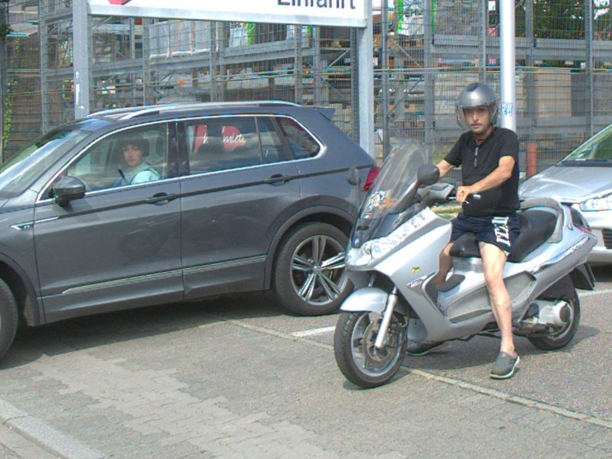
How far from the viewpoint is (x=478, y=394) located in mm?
6185

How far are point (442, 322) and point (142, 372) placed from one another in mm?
1960

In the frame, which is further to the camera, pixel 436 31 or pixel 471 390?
pixel 436 31

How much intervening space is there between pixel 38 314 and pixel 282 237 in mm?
1883

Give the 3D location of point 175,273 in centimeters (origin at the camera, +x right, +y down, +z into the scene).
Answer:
(-95, 31, 801)

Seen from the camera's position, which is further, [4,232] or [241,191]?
[241,191]

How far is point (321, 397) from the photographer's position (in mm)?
6250

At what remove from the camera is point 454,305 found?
6.65 metres

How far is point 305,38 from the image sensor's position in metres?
16.5

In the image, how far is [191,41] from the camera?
65.2 ft

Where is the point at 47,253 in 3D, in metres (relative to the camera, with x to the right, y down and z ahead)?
(-1.78, 0.16, 7.56)

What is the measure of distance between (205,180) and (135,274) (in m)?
0.84

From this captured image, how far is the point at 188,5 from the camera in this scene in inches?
505

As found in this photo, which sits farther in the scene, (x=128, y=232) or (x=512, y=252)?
(x=128, y=232)

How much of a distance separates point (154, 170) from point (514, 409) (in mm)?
3412

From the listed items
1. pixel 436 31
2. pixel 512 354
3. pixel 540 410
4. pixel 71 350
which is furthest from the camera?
pixel 436 31

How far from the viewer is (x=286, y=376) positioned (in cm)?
669

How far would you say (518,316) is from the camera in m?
6.75

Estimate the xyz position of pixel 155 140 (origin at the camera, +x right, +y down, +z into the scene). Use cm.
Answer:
(-114, -64, 829)

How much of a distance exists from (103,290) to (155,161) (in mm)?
1107

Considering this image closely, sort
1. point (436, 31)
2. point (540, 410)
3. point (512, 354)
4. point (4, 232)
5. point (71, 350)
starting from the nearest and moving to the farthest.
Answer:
1. point (540, 410)
2. point (512, 354)
3. point (4, 232)
4. point (71, 350)
5. point (436, 31)

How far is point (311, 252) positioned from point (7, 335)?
2419mm

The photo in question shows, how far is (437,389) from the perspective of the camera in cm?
626
